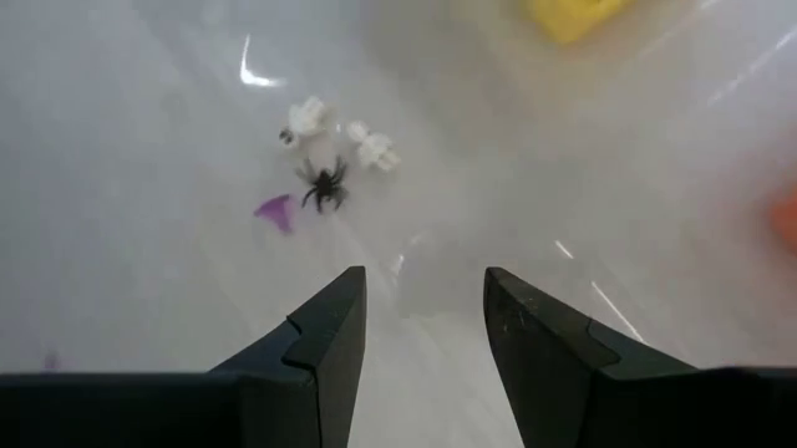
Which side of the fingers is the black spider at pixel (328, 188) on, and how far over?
51 millimeters left

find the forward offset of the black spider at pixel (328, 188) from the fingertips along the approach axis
135 millimeters

